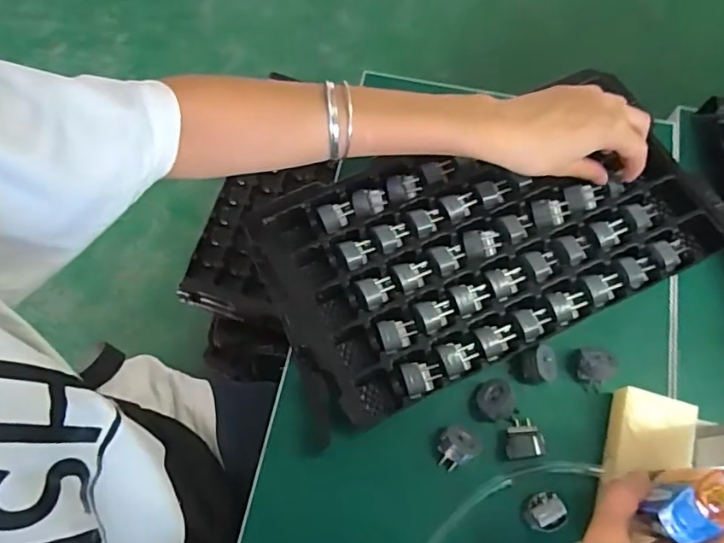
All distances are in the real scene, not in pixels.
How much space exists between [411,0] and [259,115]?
143.2 centimetres

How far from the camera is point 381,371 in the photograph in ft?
1.408

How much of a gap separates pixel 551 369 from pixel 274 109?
0.281 metres

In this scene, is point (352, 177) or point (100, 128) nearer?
point (100, 128)

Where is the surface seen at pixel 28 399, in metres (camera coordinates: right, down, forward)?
(-0.148, 0.057, 0.248)

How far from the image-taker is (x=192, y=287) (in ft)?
2.459

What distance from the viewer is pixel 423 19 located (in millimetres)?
1621

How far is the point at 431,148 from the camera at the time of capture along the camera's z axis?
1.371 ft

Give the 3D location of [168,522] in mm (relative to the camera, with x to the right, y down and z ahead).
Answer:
(-122, 158, 355)

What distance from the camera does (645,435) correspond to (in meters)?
0.409

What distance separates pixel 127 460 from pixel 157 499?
41 mm

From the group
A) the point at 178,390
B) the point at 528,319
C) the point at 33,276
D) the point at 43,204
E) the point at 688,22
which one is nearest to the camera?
the point at 43,204

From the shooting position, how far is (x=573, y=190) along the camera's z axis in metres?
0.489

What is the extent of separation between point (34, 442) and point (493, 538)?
1.013ft

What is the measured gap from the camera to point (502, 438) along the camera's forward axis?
43.3cm

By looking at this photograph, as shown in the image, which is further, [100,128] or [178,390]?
[178,390]

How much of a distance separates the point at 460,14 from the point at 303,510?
149.8 cm

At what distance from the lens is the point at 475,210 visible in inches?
19.13

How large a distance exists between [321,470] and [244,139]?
25.1cm

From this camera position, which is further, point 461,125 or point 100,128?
point 461,125

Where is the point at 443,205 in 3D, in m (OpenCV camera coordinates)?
(0.069, -0.056, 0.486)

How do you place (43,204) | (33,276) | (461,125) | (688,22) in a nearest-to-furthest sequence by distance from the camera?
(43,204) < (33,276) < (461,125) < (688,22)

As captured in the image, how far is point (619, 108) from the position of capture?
16.77 inches
